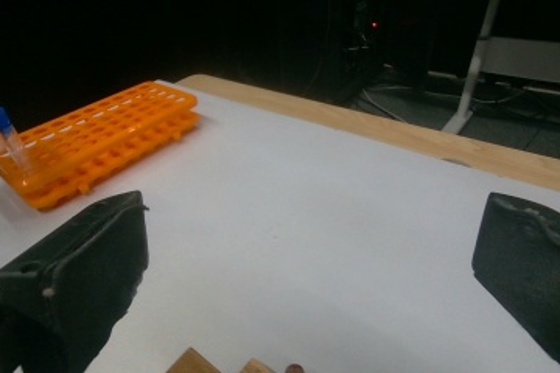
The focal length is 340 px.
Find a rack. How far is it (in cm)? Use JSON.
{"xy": [101, 135], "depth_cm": 40.5}
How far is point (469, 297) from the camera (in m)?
0.26
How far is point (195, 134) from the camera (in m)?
0.48
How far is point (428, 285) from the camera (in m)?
0.27
